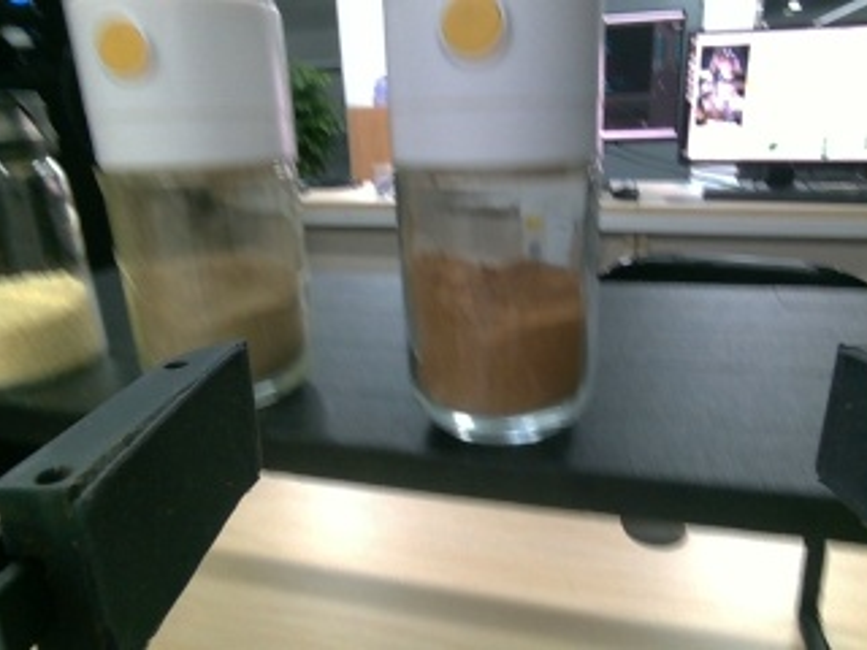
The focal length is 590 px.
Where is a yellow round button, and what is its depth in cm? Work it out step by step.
Position in the image: (461, 41)
Opposite edges: (442, 29), (505, 29)
Size in pixels = 505 − 442 = 63 px
Actual size ≈ 1.4 cm
Depth = focal length × actual size ÷ size in pixels = 590 × 1.4 ÷ 63 = 13.1 cm
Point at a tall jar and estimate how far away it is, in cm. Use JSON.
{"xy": [491, 82], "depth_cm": 13.6}
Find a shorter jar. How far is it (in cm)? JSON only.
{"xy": [204, 223], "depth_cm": 17.4}
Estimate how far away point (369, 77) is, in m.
4.528
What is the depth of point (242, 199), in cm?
17.7
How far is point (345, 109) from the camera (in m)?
4.648
